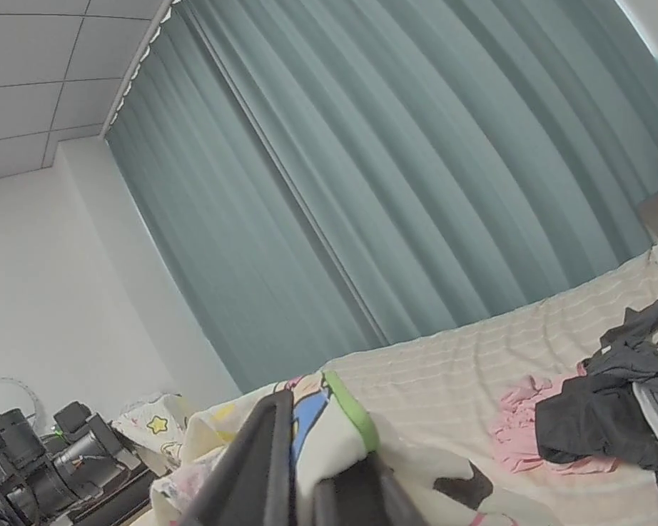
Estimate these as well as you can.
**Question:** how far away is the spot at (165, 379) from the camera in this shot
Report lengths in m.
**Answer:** 2.81 meters

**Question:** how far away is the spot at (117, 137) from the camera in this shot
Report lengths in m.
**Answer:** 2.87 meters

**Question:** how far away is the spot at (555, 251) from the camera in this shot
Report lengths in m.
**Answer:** 1.42 meters

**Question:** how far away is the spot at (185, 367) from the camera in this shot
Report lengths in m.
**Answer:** 2.88 meters

